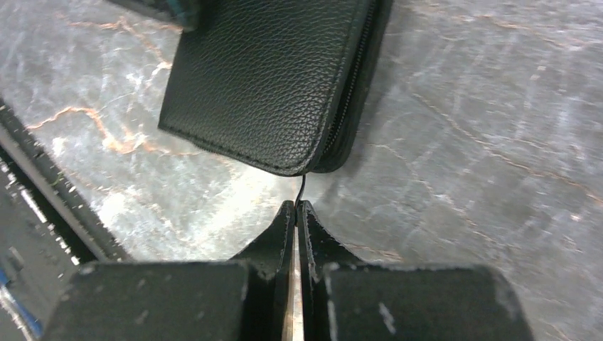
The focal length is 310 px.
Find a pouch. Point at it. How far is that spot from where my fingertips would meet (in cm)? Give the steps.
Where the fingertips would meet: pixel (297, 207), depth ~ 14.9 cm
Pouch: pixel (263, 78), depth ~ 14.6 cm
Ahead = object depth - fingertip depth = 14.6 - 14.9 = -0.3 cm
Right of the fingertips ~ -1.6 cm
Down from the fingertips ~ -6.2 cm
Straight-line distance = sqrt(ahead**2 + right**2 + down**2) = sqrt((-0.3)**2 + (-1.6)**2 + (-6.2)**2) = 6.4 cm
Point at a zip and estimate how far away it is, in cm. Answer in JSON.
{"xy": [350, 90], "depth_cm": 14.4}
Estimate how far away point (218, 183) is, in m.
0.18
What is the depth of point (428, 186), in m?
0.15
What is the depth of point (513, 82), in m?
0.14
